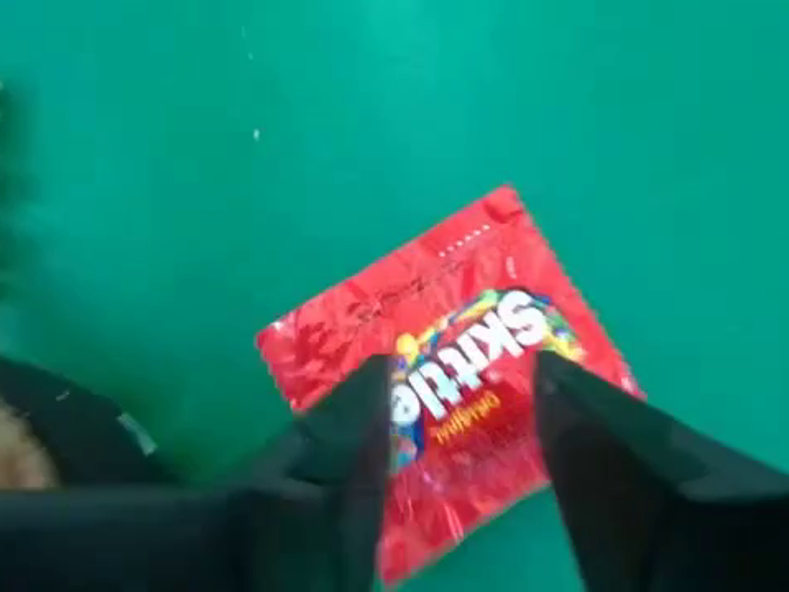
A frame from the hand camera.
Q1. Shift needed to aim at the red candy packet seen at <444, 387>, excluding any forward motion?
A1. 3 mm to the left, 1 mm down

